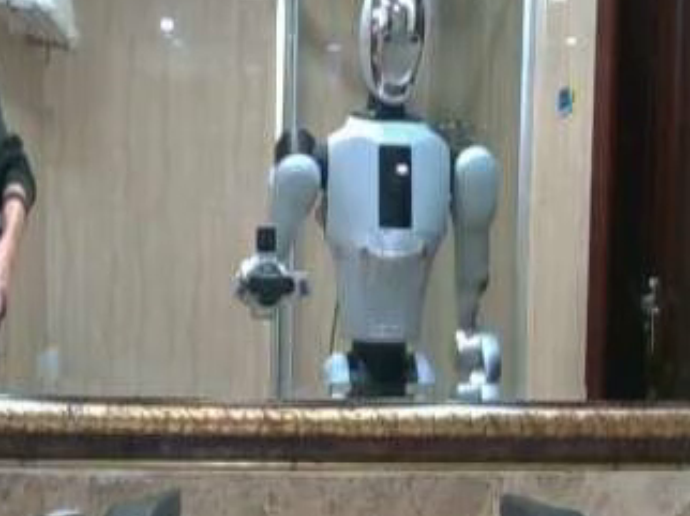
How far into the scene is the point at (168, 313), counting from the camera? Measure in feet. approximately 6 feet
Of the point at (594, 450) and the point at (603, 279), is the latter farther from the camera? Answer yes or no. yes
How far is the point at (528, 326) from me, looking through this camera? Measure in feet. approximately 5 feet
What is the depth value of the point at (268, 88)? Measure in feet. approximately 6 feet
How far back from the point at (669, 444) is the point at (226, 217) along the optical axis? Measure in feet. approximately 5 feet
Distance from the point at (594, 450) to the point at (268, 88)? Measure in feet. approximately 5 feet
